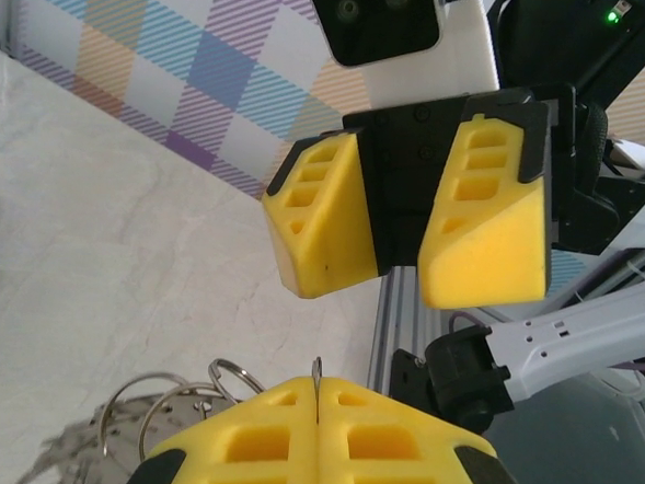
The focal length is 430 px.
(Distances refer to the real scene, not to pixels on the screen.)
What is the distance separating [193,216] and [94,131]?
190mm

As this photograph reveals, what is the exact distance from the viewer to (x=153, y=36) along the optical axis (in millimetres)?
634

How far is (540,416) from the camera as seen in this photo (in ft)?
2.09

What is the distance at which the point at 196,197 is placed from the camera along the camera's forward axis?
606 millimetres

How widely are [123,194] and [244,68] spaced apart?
26.0 centimetres

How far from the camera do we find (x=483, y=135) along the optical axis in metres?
0.13

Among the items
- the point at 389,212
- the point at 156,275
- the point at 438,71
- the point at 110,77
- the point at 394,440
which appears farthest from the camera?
the point at 110,77

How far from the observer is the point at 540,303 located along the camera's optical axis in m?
0.73

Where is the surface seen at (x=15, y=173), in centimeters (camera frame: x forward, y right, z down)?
(48.0, -35.1, -7.8)

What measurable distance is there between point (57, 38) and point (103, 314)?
19.98 inches

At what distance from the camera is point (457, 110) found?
0.15m

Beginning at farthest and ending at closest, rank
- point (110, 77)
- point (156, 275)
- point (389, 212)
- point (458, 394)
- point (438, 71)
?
point (110, 77)
point (156, 275)
point (458, 394)
point (389, 212)
point (438, 71)

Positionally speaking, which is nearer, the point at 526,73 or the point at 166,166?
the point at 526,73

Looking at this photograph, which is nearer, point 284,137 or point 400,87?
point 400,87

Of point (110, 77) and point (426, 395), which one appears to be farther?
point (110, 77)

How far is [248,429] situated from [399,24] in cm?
13.5

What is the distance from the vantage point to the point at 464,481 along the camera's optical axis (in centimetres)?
5.6

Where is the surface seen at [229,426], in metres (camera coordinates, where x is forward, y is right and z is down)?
(0.070, -0.015, 0.030)

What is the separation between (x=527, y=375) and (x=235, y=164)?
0.54m

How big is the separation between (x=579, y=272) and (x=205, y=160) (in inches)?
25.34

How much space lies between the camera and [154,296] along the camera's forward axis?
460 millimetres

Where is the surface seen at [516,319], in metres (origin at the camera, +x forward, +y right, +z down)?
(0.743, 0.333, 0.133)

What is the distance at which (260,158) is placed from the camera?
0.71m
